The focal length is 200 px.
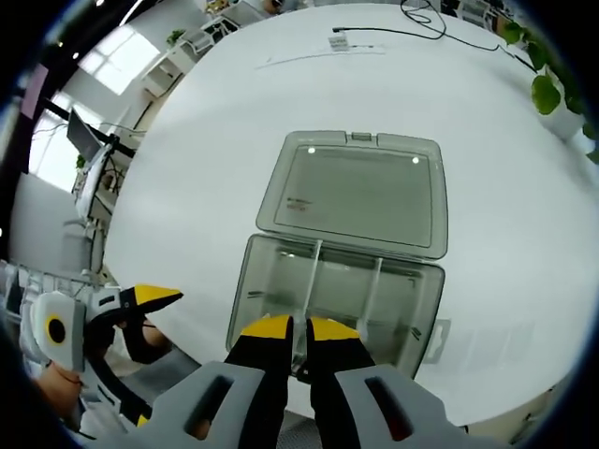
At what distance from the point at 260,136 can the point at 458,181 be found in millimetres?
266

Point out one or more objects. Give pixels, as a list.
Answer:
- long clear divider [309, 282]
- clear plastic box [245, 282]

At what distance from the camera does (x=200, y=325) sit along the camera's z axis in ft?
0.72

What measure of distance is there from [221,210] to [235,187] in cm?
3.6

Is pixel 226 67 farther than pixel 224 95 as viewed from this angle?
Yes

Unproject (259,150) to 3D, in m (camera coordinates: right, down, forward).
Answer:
(-0.056, -0.109, 0.256)

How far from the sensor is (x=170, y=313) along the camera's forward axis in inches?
9.58

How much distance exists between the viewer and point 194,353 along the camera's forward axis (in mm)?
214

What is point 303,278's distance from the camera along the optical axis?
19.1 centimetres

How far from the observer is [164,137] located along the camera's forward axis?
0.40 metres

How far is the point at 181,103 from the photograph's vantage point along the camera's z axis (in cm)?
43.6

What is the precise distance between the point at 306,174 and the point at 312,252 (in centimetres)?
7.7

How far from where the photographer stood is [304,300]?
0.19 meters

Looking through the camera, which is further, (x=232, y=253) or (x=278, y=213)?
(x=232, y=253)

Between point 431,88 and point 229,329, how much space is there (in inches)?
16.03

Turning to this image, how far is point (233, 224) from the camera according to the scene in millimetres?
238

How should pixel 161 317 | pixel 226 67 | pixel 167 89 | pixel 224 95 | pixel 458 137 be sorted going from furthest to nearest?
pixel 167 89 → pixel 226 67 → pixel 224 95 → pixel 161 317 → pixel 458 137

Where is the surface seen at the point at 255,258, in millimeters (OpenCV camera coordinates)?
(-41, 27, 174)
